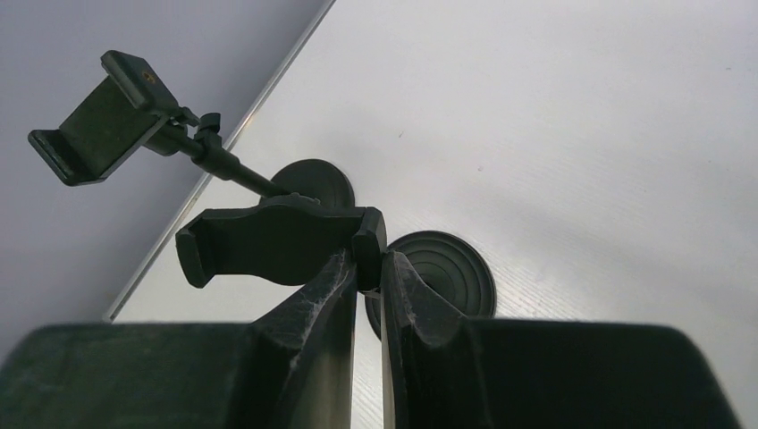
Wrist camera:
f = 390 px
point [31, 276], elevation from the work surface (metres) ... 0.070
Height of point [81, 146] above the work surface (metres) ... 0.214
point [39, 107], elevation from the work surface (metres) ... 0.155
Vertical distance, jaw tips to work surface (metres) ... 0.194
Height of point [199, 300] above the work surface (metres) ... 0.000
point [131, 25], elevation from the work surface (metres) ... 0.134
